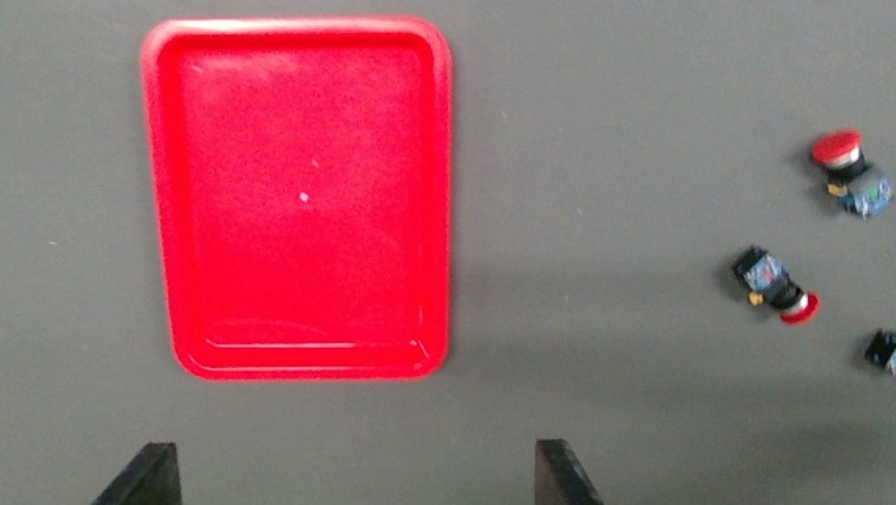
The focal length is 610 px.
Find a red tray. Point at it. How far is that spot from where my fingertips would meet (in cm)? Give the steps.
Where the fingertips would meet: at (359, 481), depth ≈ 16.4 cm
Red tray: at (301, 129), depth ≈ 56.3 cm
Forward = object depth - fingertip depth = 56.3 - 16.4 = 39.9 cm
Right of the fingertips ≈ -7.9 cm
Down from the fingertips ≈ -17.4 cm
Total distance = √(forward² + right² + down²) = √(39.9² + (-7.9)² + (-17.4)²) = 44.2 cm
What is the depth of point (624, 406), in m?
0.634
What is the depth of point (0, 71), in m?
0.550
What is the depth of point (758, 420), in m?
0.639
